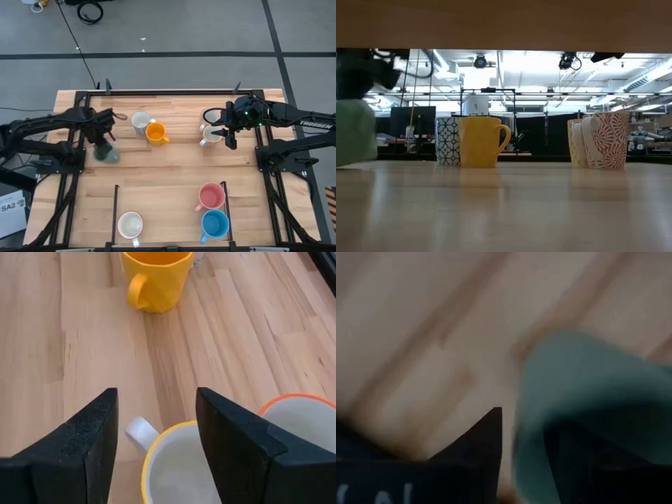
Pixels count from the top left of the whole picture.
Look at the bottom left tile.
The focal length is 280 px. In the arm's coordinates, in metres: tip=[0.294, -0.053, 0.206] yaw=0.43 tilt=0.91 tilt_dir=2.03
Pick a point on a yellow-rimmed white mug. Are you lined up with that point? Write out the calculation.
Yellow-rimmed white mug: at (184, 465)
Going straight down, the gripper lands at: (156, 453)
Offset right in the picture ≈ 0.025 m
Offset up in the picture ≈ 0.000 m
Picture right, in the arm's axes = (cos(yaw), sin(yaw)) = (cos(0.43), sin(0.43)) = (0.909, 0.417)
Picture up, in the arm's axes = (-sin(yaw), cos(yaw)) = (-0.417, 0.909)
Move = offset right × picture right + offset up × picture up = 0.025 × (0.909, 0.417) + 0.000 × (-0.417, 0.909) = (0.023, 0.010) m
Goal = tip + move = (0.294, -0.053) + (0.023, 0.010) = (0.317, -0.043) m
Length of the move = √(0.023² + 0.010²) = 0.025 m
Lined up (within 0.02 m)? 0.025 ≥ 0.02, so no
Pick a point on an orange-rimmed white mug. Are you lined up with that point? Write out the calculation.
Orange-rimmed white mug: at (309, 430)
Going straight down, the gripper lands at: (156, 453)
Offset right in the picture ≈ 0.129 m
Offset up in the picture ≈ 0.021 m
Picture right, in the arm's axes = (cos(yaw), sin(yaw)) = (cos(0.43), sin(0.43)) = (0.909, 0.417)
Picture up, in the arm's axes = (-sin(yaw), cos(yaw)) = (-0.417, 0.909)
Move = offset right × picture right + offset up × picture up = 0.129 × (0.909, 0.417) + 0.021 × (-0.417, 0.909) = (0.109, 0.073) m
Goal = tip + move = (0.294, -0.053) + (0.109, 0.073) = (0.403, 0.020) m
Length of the move = √(0.109² + 0.073²) = 0.131 m
Lined up (within 0.02 m)? 0.131 ≥ 0.02, so no
